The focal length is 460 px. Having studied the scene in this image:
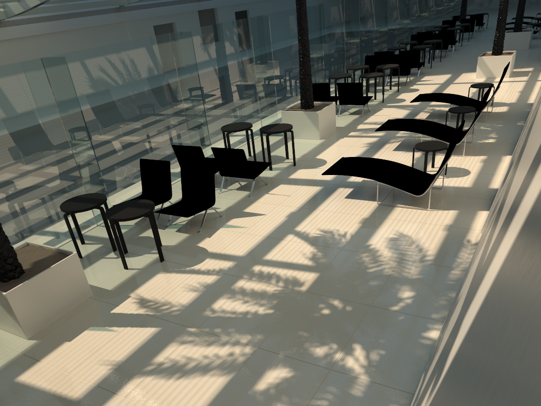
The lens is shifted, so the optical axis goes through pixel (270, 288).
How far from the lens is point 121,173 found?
8258 millimetres

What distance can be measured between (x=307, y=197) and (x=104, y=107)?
3725mm

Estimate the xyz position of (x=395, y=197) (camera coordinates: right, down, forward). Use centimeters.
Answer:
(209, -152, 770)

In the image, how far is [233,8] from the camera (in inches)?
1108

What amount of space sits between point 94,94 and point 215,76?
3.33m

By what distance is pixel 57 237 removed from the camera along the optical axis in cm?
740

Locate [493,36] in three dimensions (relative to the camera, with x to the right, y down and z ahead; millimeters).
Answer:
(11270, -12747, 23310)

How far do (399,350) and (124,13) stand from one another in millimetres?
23082

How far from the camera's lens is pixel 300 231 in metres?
7.02

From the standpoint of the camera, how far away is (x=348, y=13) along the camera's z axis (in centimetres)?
1471

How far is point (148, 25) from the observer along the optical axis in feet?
75.0

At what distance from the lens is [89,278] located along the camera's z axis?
21.2 feet

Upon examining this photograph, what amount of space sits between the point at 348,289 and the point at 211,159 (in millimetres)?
5189

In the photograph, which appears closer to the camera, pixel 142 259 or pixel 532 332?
pixel 532 332

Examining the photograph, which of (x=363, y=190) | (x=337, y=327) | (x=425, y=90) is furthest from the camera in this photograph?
(x=425, y=90)

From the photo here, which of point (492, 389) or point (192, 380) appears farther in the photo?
point (192, 380)

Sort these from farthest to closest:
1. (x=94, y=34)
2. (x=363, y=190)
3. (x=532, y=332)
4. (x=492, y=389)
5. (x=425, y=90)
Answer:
(x=94, y=34) → (x=425, y=90) → (x=363, y=190) → (x=492, y=389) → (x=532, y=332)

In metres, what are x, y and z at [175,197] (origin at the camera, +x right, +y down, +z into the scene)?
(-1.82, -1.75, 8.81)

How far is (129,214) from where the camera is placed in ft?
20.5

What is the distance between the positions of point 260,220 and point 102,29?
60.6 feet

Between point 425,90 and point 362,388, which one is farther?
point 425,90

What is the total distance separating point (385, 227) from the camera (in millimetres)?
6830

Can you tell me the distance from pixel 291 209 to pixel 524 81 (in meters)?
10.9
